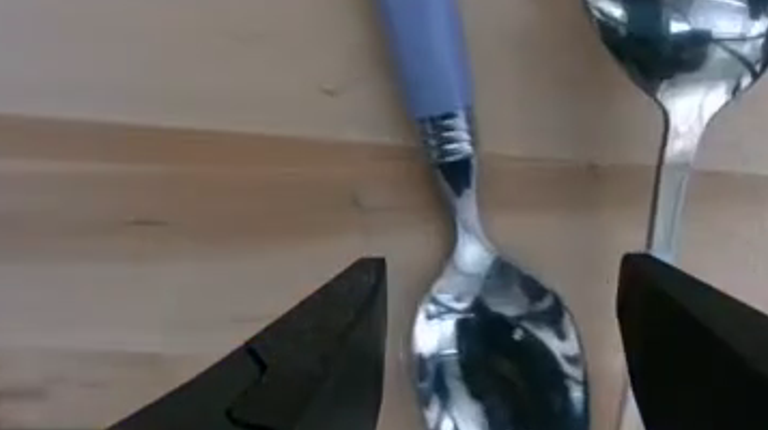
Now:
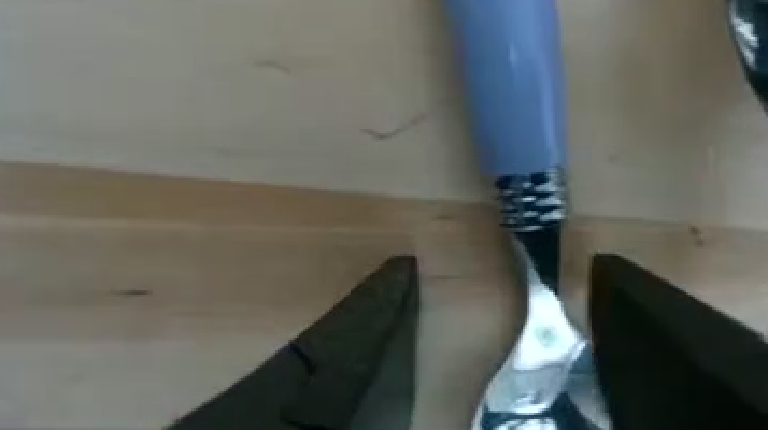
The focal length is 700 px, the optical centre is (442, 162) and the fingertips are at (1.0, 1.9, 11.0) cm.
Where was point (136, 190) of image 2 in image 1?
[145, 140]
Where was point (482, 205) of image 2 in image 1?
[413, 147]
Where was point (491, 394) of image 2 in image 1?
[428, 300]
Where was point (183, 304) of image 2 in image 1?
[184, 233]
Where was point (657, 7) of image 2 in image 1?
out of view
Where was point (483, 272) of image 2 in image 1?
[417, 203]
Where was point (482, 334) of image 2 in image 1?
[420, 255]
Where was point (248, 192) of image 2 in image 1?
[229, 140]
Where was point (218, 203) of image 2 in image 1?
[207, 149]
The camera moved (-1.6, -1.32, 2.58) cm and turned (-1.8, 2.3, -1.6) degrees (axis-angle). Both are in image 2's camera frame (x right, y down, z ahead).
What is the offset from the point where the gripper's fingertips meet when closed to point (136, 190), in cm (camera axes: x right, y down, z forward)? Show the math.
Same point in image 1: (145, 140)
Lens distortion: small
With the camera's turn undone = (145, 140) rotated by (1.8, -2.3, 1.6) degrees = (112, 109)
Shift in y = 109 - 190 = -81 px
Pixels from centre = 109 - 162 = -53 px
Depth = (focal length * move down - pixels from centre * move ahead) / shift = (700 * (-1.32) - (-53) * 2.58) / (-81) = (-924 - (-136.74)) / (-81) = -787.26 / (-81) = 9.7 cm
Right of the camera = (x - centre x) * depth / focal length = (136 - 442) * 9.7 / 700 = -4.2 cm
Down from the camera = (y - centre y) * depth / focal length = (190 - 162) * 9.7 / 700 = 0.4 cm
Offset = (right, down, depth) - fingertips = (-4.2, 0.4, 9.7) - (1.0, 1.9, 11.0) = (-5.2, -1.5, -1.3) cm
Between the fingers? no
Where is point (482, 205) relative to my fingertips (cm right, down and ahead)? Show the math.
Same point in image 1: (413, 147)
Lens distortion: small
With the camera's turn undone = (413, 147) rotated by (1.8, -2.3, 1.6) degrees = (385, 124)
Shift in x = 385 - 482 = -97 px
Pixels from centre = 385 - 442 = -57 px
Depth = (focal length * move right - pixels from centre * move ahead) / shift = (700 * (-1.6) - (-57) * 2.58) / (-97) = (-1120 - (-147.06)) / (-97) = -972.94 / (-97) = 10.0 cm
Right of the camera = (x - centre x) * depth / focal length = (482 - 442) * 10.0 / 700 = 0.6 cm
Down from the camera = (y - centre y) * depth / focal length = (205 - 162) * 10.0 / 700 = 0.6 cm
Offset = (right, down, depth) - fingertips = (0.6, 0.6, 10.0) - (1.0, 1.9, 11.0) = (-0.4, -1.3, -1.0) cm
Between the fingers? maybe
